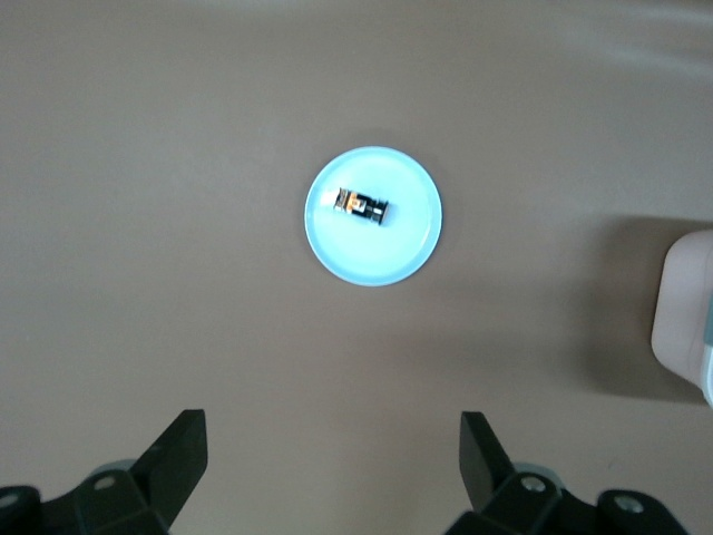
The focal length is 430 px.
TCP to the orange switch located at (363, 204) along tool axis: 16 inches.
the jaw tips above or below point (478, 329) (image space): Below.
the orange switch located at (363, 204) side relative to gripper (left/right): Right.
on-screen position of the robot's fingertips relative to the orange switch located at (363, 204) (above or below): Below.
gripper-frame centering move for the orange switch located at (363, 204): Right by 1 inch and up by 5 inches.
